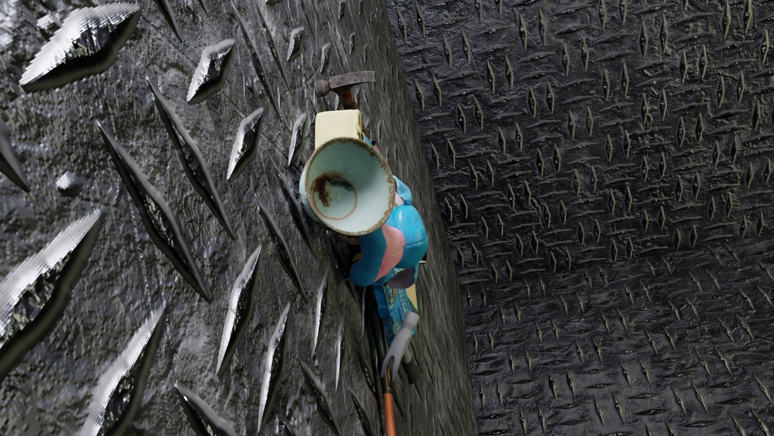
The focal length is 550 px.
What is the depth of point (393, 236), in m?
0.979
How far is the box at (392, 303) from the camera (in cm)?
117.4
